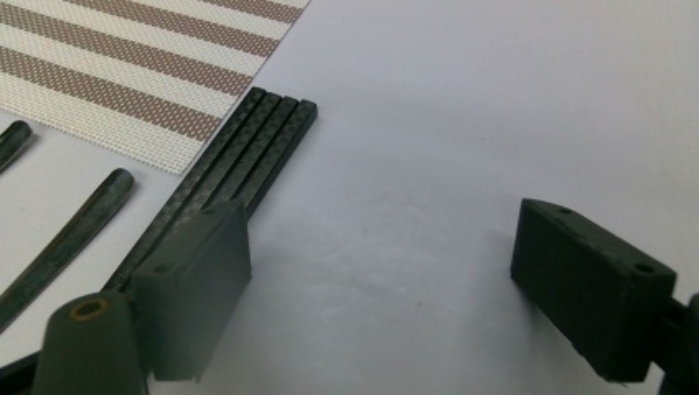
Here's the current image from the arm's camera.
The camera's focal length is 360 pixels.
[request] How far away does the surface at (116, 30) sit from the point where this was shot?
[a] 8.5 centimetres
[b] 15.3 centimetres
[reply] b
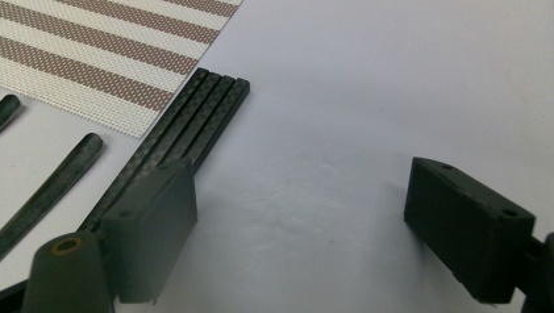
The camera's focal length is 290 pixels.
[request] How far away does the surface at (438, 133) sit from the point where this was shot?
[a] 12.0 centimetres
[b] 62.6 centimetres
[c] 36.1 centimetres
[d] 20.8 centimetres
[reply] a
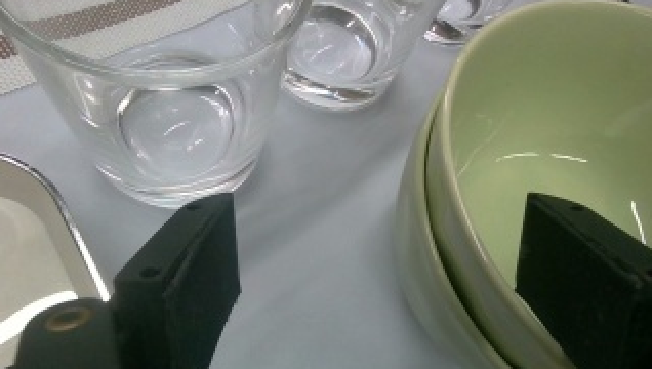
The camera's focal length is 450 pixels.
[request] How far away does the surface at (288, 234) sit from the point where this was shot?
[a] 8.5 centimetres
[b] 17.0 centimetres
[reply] b
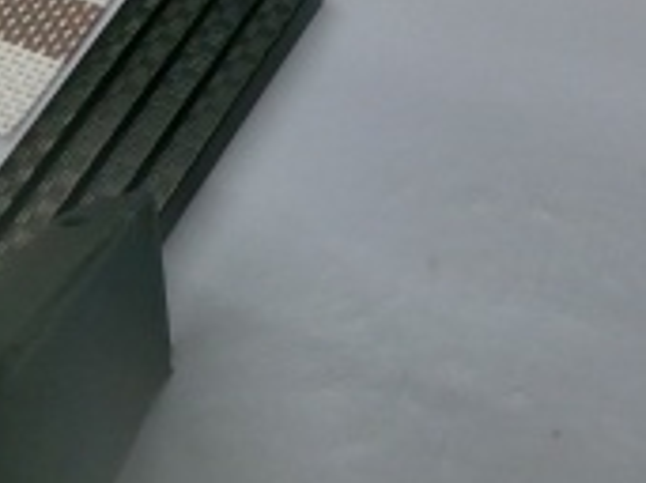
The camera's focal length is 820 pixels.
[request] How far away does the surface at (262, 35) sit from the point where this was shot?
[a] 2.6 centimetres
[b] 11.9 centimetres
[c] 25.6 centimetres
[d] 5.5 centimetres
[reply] b
